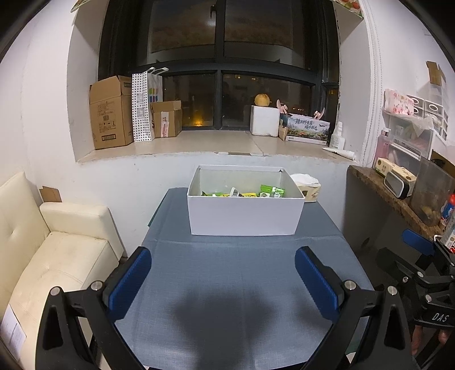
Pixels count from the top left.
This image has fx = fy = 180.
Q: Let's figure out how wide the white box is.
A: Approximately 28.1 centimetres.
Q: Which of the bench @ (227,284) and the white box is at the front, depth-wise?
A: The bench.
